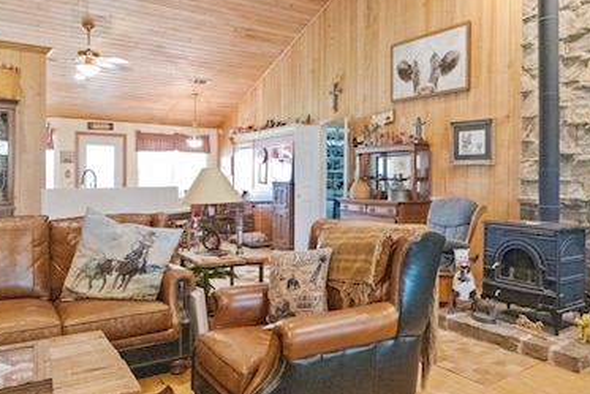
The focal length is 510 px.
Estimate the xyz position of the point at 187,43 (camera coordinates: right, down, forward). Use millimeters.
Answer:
(-1564, -2293, 7730)

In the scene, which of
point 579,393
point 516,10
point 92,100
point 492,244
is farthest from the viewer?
point 92,100

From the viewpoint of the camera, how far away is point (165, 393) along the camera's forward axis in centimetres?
290

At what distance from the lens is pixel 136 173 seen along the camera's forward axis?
10.8 meters

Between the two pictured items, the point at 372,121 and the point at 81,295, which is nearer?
the point at 81,295

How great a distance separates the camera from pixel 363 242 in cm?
258

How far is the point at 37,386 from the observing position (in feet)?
5.60

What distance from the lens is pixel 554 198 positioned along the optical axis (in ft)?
11.9

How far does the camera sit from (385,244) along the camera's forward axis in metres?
2.46

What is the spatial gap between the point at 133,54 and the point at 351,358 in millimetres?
6965

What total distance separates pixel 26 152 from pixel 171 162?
6138 mm

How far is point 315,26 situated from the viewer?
7.59 metres

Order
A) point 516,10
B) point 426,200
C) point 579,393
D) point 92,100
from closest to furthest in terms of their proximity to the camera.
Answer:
1. point 579,393
2. point 516,10
3. point 426,200
4. point 92,100

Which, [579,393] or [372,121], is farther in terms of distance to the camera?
[372,121]

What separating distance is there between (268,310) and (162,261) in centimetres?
81

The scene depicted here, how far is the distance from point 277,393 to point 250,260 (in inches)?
61.7

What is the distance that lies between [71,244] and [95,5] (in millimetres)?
4538

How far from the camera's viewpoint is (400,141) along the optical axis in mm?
5699

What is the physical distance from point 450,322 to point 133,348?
7.56 feet

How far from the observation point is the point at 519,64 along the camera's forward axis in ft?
14.7

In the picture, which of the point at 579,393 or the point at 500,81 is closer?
the point at 579,393

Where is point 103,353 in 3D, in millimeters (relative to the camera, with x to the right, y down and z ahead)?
(-732, 608, 2091)

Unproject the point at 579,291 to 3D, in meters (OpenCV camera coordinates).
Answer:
(2.05, 0.68, 3.43)
